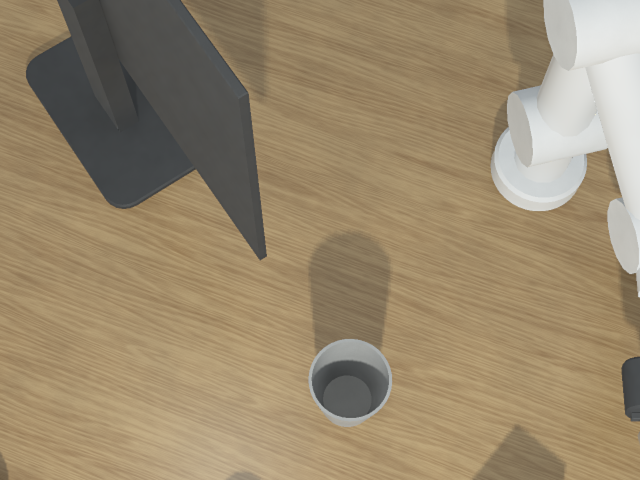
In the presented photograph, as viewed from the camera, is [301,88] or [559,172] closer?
[559,172]

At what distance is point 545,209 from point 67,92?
55.4cm

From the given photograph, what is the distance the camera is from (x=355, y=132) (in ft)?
4.292

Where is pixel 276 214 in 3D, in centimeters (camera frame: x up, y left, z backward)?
(2.8, 4.8, -127.5)

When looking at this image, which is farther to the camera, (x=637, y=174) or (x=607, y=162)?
(x=607, y=162)

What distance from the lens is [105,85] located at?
3.900 ft

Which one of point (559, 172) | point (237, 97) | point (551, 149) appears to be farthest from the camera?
point (559, 172)

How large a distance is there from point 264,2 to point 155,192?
271mm

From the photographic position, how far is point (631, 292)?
1.249 m

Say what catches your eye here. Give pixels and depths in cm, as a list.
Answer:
- monitor [132, 128]: 129.6 cm

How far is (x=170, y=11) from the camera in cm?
80.5

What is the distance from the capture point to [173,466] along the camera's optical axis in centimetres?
118.4

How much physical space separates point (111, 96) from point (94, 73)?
0.038 meters

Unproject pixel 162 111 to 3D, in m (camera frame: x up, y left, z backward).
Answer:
(0.124, 0.152, -1.109)

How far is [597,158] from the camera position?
1.300m

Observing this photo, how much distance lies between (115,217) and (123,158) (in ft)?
0.221

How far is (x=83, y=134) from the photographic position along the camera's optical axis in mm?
1294

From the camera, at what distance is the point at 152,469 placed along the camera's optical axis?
1.182 m
